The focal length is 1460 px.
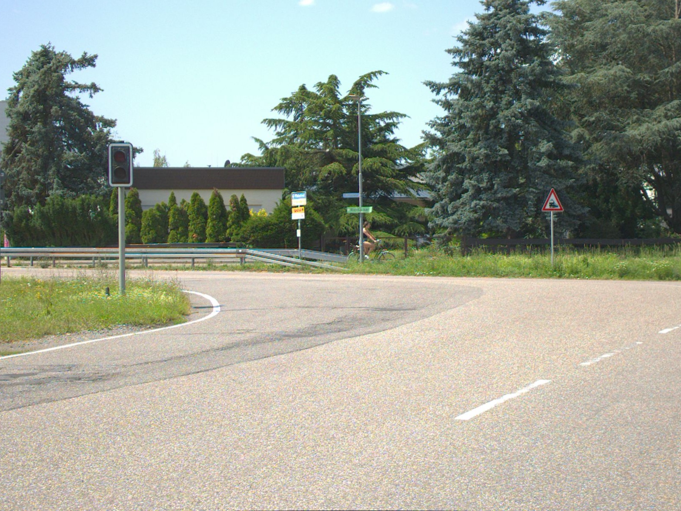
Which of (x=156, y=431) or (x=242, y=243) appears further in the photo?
(x=242, y=243)

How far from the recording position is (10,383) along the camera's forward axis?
44.2 ft

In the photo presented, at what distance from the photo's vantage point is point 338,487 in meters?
8.36

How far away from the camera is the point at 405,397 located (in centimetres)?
1257

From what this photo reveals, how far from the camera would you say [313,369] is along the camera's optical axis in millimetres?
14737

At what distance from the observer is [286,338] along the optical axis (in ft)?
61.1

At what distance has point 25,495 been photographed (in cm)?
795

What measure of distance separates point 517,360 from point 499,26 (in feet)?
172

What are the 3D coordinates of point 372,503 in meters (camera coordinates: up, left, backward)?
(-1.33, -0.17, -7.90)

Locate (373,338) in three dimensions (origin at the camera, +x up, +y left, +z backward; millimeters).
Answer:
(-1049, -417, -18484)

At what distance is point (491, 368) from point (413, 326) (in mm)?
5745

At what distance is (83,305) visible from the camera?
2417 centimetres

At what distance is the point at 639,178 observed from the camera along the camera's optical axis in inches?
2698

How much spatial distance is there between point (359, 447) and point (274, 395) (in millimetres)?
2668

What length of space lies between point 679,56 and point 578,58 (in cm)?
540

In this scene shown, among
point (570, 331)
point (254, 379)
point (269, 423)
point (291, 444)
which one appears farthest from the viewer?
point (570, 331)

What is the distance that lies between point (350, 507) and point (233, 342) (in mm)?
10247

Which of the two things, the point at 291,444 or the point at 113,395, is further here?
the point at 113,395

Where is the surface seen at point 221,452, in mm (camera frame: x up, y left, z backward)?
(-1267, 772, -9480)

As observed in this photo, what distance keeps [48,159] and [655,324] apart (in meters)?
51.0

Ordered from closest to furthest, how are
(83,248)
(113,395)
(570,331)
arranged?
(113,395) < (570,331) < (83,248)

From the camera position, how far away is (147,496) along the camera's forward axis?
794 cm
